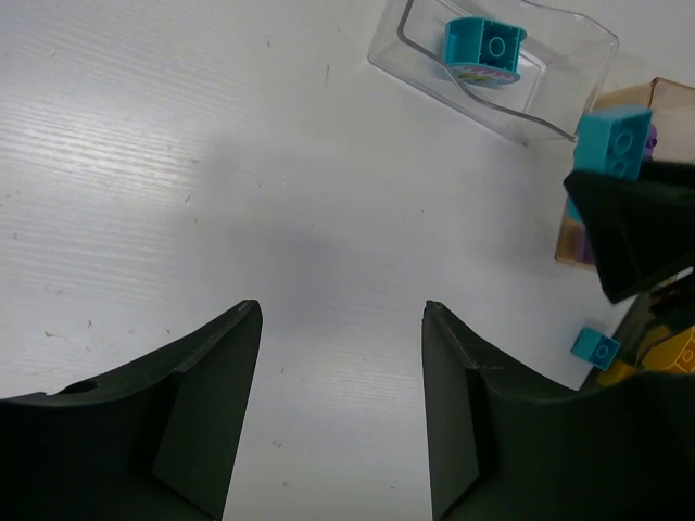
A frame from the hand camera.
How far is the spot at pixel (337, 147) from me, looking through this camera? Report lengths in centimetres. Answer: 32.1 centimetres
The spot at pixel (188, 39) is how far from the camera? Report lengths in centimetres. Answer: 27.8 centimetres
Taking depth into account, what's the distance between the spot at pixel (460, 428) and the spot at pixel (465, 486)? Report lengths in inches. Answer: 0.4 inches
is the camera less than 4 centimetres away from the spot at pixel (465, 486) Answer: no
